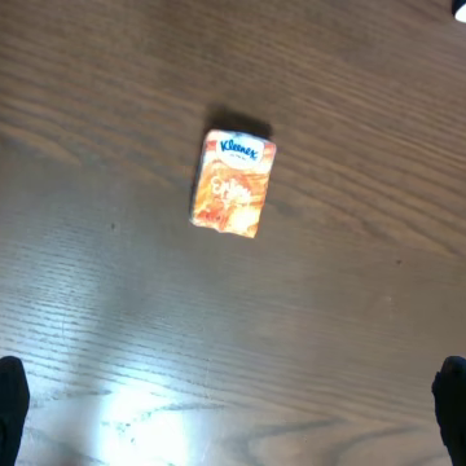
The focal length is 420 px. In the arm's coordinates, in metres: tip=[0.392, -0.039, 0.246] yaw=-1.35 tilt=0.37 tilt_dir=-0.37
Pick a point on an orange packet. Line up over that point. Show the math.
Orange packet: pixel (240, 154)
Going straight down, the gripper lands at: (160, 228)
Offset right in the picture ≈ 0.056 m
Offset up in the picture ≈ 0.059 m
Picture right, in the arm's axes = (cos(yaw), sin(yaw)) = (cos(-1.35), sin(-1.35)) = (0.219, -0.976)
Picture up, in the arm's axes = (-sin(yaw), cos(yaw)) = (0.976, 0.219)
Move = offset right · picture right + offset up · picture up = 0.056 · (0.219, -0.976) + 0.059 · (0.976, 0.219) = (0.070, -0.042) m
Target = tip + move = (0.392, -0.039) + (0.070, -0.042) = (0.462, -0.081) m
Distance to move = √(0.070² + (-0.042)²) = 0.082 m
Already lined up (within 0.02 m)? 0.082 ≥ 0.02, so no
